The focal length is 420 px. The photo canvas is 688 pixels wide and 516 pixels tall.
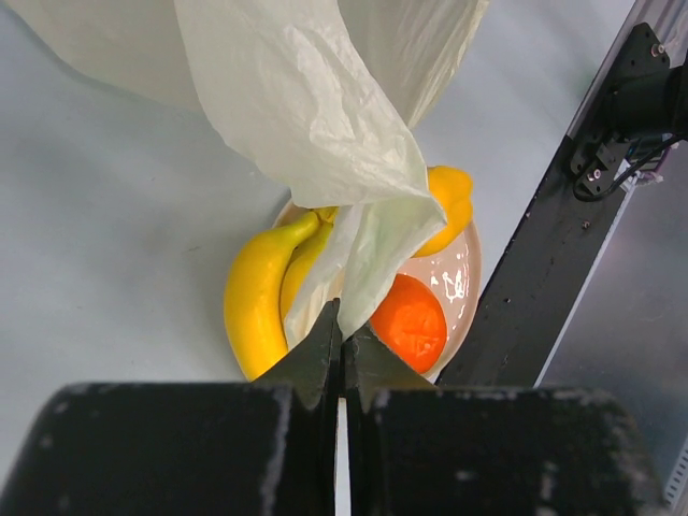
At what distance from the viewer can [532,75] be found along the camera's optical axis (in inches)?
16.26

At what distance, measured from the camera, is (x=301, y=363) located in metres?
0.091

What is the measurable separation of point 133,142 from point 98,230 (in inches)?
2.46

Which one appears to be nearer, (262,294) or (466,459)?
(466,459)

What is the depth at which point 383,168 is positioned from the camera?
0.121m

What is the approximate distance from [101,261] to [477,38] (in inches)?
14.31

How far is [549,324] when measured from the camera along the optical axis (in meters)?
0.457

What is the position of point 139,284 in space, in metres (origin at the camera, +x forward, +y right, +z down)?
(0.286, -0.143, 0.016)

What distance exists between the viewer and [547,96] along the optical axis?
42.5cm

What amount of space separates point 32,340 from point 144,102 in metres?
0.169

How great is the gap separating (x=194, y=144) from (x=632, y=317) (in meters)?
0.539

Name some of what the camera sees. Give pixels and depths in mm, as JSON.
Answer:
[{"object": "bag", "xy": [313, 119], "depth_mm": 122}]

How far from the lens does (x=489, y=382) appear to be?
0.428m

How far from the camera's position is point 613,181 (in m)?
0.466

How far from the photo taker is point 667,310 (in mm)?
552

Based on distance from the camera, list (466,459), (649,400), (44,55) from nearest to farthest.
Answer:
(466,459) → (44,55) → (649,400)

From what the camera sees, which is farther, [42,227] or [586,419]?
[42,227]

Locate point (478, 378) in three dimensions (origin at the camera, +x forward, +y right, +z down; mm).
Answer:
(423, 133, 119)
